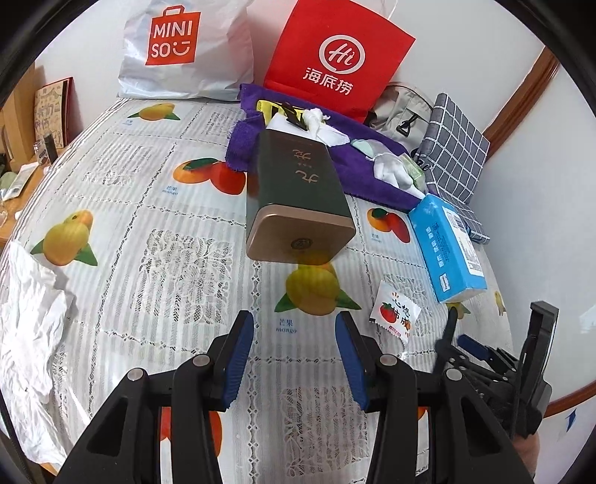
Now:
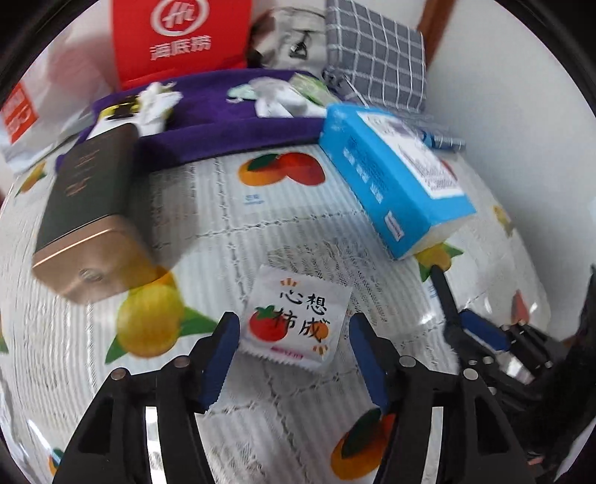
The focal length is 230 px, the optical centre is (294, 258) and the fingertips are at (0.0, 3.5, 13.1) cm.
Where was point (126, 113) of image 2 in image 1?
[295, 122]
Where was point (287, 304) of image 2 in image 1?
[395, 306]
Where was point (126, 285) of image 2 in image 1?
[296, 259]
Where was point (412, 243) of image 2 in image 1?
[452, 295]
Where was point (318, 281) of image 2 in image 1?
[406, 299]
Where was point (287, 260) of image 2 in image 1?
[392, 282]
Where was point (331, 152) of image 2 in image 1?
[416, 224]
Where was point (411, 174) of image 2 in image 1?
[462, 256]
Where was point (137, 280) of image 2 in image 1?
[309, 259]
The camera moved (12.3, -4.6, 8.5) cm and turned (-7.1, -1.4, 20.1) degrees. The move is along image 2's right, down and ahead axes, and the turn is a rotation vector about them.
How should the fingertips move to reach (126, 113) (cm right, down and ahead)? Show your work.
Match in image 1: (295, 122)
Lens distortion: too large to triangulate
Depth by eye ≈ 15.7 cm
Right of the camera ≈ -18.0 cm
Down from the camera ≈ -15.5 cm
Offset = (right, down, depth) - fingertips = (-18.0, -15.5, 15.7) - (0.0, 3.5, 13.1) = (-18.0, -19.0, 2.6) cm
Is that point where the fingertips would close? no
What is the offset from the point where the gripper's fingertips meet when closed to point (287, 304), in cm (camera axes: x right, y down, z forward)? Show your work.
Match in image 1: (395, 306)
Lens distortion: too large to triangulate
Depth by eye ≈ 14.6 cm
Right of the camera = (x - centre x) × depth / focal length = (287 - 294) × 14.6 / 230 = -0.4 cm
Down from the camera = (y - centre y) × depth / focal length = (304 - 258) × 14.6 / 230 = 2.9 cm
Offset = (right, down, depth) - fingertips = (-0.4, 2.9, 14.6) - (0.0, 3.5, 13.1) = (-0.4, -0.6, 1.5) cm
Is that point where the fingertips would close? no
